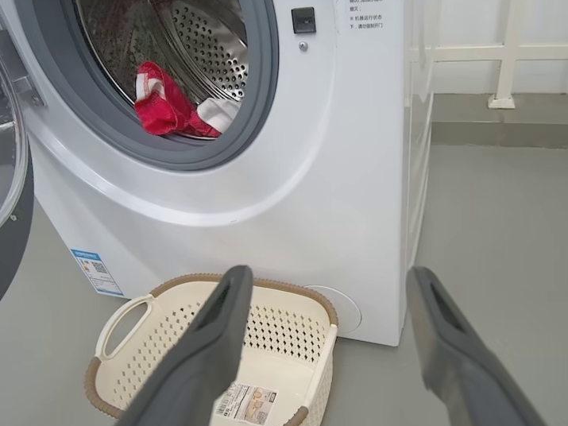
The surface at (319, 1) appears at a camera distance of 34.3 centimeters.
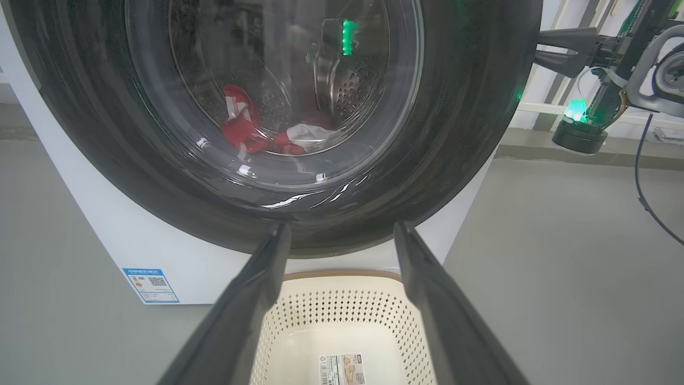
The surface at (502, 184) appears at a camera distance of 101.9 centimeters.
